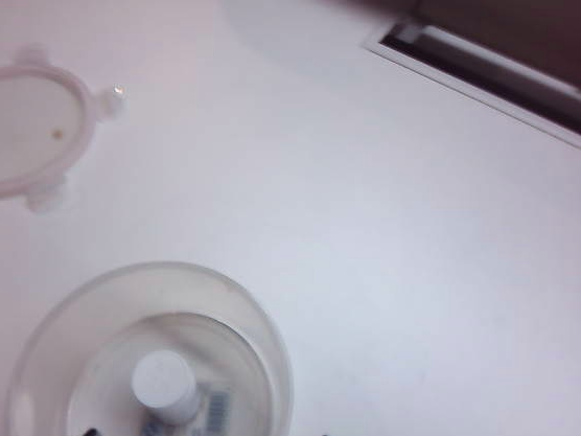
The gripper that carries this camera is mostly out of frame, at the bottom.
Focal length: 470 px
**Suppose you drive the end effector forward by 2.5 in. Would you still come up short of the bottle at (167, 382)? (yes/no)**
Yes.

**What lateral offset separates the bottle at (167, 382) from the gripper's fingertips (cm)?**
Around 4.1 cm to the left.

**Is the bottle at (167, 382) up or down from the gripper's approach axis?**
Go down.

